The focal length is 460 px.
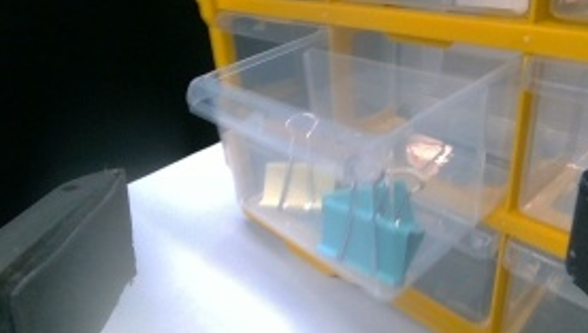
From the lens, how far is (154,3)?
3.468ft

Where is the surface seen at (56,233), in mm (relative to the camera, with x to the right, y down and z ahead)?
(-36, 10, 71)

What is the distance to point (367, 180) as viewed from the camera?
0.15 m

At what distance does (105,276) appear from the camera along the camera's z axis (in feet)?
0.27

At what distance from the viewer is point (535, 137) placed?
0.21m

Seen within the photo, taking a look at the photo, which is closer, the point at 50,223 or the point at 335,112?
the point at 50,223

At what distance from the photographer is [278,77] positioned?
26.2 cm

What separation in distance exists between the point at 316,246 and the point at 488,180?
0.09m

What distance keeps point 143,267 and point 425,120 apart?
0.33 m

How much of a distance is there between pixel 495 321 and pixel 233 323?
182mm

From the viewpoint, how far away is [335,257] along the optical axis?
212 mm

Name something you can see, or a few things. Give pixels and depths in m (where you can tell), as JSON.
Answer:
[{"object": "pulled-out clear drawer", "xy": [358, 97]}, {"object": "teal binder clip", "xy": [371, 227], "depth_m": 0.185}, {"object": "pale yellow binder clip", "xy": [288, 186], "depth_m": 0.226}]

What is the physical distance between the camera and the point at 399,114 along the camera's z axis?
233 millimetres

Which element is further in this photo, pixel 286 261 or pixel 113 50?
pixel 113 50

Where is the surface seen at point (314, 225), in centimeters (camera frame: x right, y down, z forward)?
(1.0, 2.7, 21.9)

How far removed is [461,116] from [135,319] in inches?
11.62

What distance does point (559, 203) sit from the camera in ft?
0.70

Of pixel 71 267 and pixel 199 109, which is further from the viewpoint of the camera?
pixel 199 109
